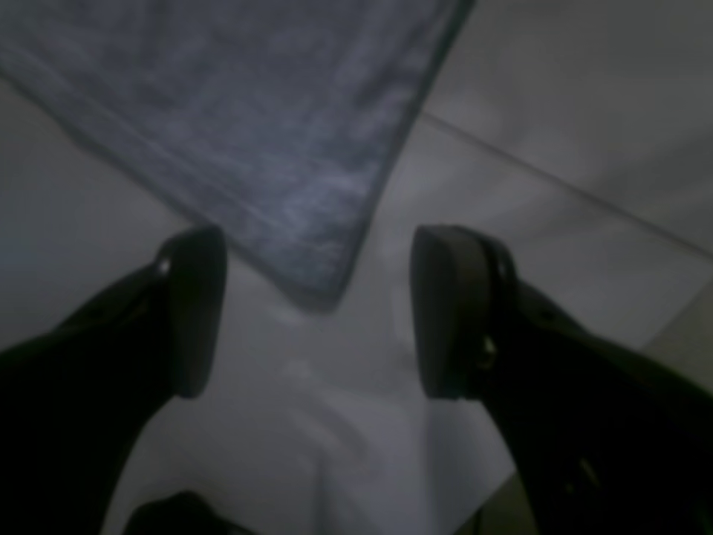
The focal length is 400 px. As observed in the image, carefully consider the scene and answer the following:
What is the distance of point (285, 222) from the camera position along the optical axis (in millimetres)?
192

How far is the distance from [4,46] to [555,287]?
38.6 cm

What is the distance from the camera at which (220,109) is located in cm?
19.6

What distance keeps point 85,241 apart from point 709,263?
0.33 m

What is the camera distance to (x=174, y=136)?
0.701 feet

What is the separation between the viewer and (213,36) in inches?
7.44

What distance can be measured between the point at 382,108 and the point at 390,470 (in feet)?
0.54

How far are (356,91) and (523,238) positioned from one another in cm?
8.5

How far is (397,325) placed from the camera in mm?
175

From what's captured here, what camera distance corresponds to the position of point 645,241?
13.0cm

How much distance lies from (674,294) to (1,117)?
0.43 m

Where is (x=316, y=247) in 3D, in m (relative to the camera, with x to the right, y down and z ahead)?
(-0.019, -0.009, 0.186)

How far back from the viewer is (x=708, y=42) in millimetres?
115

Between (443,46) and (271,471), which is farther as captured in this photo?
(271,471)

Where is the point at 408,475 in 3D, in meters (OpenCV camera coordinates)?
(0.024, 0.097, 0.190)

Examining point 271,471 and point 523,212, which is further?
point 271,471

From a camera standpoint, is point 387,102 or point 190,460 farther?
point 190,460

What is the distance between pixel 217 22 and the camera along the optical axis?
187 mm

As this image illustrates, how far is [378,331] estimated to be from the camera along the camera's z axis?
0.593ft

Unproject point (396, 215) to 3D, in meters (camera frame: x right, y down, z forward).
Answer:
(0.016, -0.021, 0.164)

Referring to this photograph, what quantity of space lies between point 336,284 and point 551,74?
4.42 inches
